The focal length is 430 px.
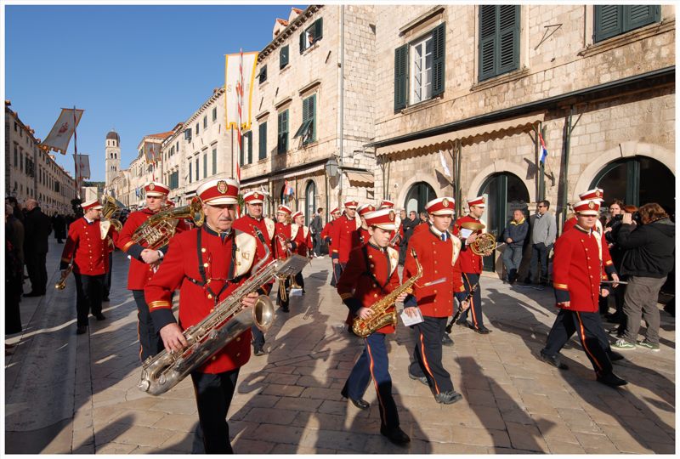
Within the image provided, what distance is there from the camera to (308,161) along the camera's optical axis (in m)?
20.4

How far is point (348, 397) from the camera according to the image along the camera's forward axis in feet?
13.5

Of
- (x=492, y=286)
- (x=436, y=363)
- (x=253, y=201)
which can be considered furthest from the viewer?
(x=492, y=286)

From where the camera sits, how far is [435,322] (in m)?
4.30

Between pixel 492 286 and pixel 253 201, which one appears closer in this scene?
pixel 253 201

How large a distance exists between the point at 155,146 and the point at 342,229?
164 ft

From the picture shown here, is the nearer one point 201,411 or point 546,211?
point 201,411

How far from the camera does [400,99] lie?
14.5 m

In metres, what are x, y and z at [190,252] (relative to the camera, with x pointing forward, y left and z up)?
(2.83, 0.99, -0.16)

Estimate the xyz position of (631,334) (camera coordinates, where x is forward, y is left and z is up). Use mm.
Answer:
(5891, -4041, -1453)

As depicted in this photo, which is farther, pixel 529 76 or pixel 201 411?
pixel 529 76

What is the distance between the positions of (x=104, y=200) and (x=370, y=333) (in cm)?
543

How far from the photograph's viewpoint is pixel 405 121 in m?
14.5

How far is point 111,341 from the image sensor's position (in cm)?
638

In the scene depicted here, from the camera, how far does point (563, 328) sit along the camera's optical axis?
17.1 feet

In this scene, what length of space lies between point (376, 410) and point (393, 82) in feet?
42.2

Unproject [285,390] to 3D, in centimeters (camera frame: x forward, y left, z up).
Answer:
(447, 58, -169)

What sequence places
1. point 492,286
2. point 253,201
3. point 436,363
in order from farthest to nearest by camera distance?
point 492,286
point 253,201
point 436,363

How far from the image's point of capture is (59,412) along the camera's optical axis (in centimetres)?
409

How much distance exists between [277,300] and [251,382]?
13.7 feet

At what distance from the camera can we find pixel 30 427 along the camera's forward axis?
384 cm

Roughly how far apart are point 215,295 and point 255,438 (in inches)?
57.0

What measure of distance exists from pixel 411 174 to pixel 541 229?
5.21 meters
